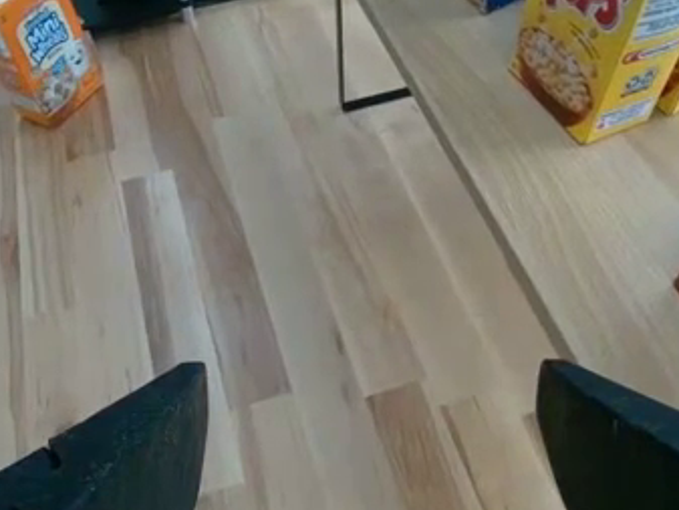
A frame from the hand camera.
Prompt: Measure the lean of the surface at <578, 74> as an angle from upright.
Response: 0 deg

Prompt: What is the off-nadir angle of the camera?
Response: 36 deg

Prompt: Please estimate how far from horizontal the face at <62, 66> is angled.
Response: 90 deg

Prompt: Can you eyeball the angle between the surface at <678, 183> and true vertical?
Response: 89 deg

